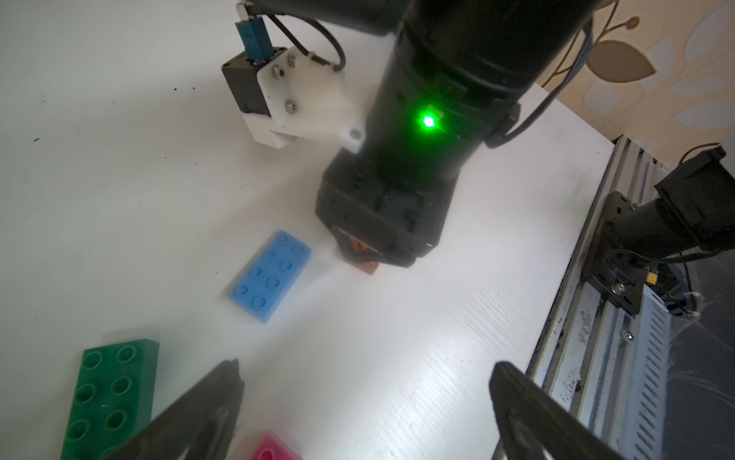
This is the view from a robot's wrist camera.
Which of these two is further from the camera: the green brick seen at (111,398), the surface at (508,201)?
The surface at (508,201)
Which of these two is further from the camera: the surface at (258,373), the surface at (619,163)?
The surface at (619,163)
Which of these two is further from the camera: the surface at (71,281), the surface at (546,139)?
The surface at (546,139)
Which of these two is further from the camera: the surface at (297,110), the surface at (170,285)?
The surface at (170,285)
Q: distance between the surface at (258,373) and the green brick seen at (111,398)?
3.1 inches
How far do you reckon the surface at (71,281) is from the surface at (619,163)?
28.6 inches
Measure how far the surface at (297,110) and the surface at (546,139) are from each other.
17.4 inches
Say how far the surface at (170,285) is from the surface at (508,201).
14.5 inches
